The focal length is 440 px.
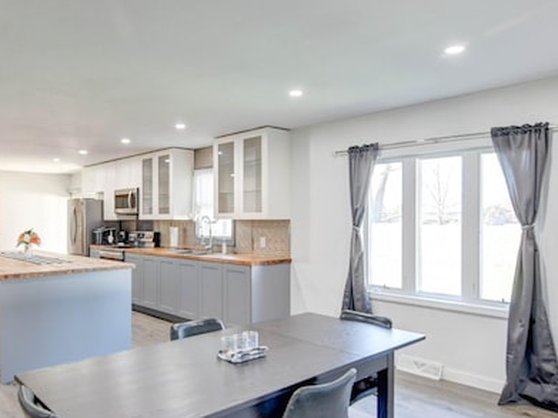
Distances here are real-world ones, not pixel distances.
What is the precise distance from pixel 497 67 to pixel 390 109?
116cm

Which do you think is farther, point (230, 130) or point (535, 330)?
point (230, 130)

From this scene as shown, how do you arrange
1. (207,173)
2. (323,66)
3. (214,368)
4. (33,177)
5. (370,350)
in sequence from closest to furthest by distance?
(214,368)
(370,350)
(323,66)
(207,173)
(33,177)

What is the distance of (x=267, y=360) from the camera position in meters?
1.96

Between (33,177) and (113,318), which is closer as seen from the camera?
(113,318)

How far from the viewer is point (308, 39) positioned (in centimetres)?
262

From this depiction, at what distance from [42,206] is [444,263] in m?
8.89

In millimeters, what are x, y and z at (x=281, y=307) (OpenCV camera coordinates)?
(10, 1139, 5080)

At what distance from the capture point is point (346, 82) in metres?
3.44

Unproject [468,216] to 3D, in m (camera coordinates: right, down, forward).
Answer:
(1.56, 0.07, 3.94)

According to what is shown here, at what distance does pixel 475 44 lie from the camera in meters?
2.83

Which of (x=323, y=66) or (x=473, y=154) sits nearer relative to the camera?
(x=323, y=66)

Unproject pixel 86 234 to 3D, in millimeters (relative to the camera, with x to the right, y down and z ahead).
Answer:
(-3333, 444, 7184)

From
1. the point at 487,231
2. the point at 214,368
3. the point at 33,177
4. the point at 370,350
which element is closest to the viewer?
the point at 214,368

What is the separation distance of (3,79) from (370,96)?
290 cm

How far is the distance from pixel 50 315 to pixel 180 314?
6.73 ft

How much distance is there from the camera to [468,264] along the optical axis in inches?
155

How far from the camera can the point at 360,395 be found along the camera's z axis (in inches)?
93.7

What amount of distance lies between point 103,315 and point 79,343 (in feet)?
1.08

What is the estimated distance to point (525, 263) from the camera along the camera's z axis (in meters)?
3.54

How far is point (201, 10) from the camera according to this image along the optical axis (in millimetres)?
2192

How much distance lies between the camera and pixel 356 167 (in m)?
4.50

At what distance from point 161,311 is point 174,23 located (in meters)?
4.34
